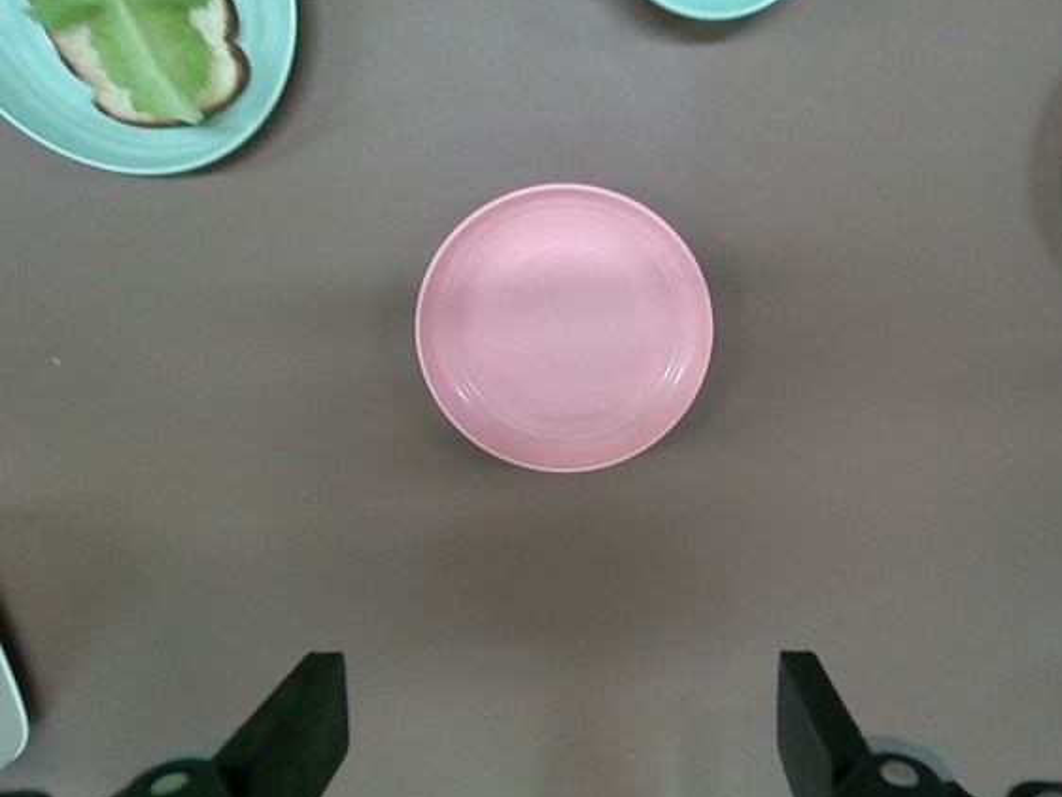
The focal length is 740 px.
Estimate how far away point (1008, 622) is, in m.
0.616
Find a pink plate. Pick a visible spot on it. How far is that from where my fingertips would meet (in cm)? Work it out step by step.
Where the fingertips would meet: at (564, 668), depth ≈ 16.4 cm
Pink plate: at (565, 327), depth ≈ 50.9 cm
Forward = object depth - fingertip depth = 50.9 - 16.4 = 34.5 cm
Right of the fingertips ≈ -2.1 cm
Down from the fingertips ≈ -10.7 cm
Straight-line distance = √(forward² + right² + down²) = √(34.5² + (-2.1)² + (-10.7)²) = 36.2 cm
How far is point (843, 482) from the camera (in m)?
0.564
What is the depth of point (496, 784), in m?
0.636
